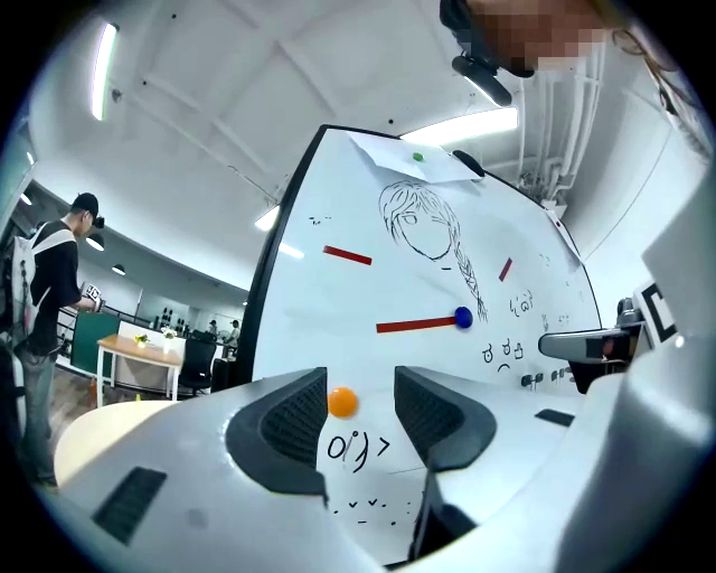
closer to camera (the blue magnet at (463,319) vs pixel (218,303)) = The blue magnet at (463,319)
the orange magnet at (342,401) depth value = 6 inches
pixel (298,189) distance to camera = 10 inches
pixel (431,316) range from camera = 8 inches
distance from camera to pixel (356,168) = 12 inches
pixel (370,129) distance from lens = 68 inches
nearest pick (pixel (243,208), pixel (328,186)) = Pixel (328,186)
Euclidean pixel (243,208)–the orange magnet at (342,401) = 133 inches
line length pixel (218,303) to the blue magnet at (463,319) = 161 inches
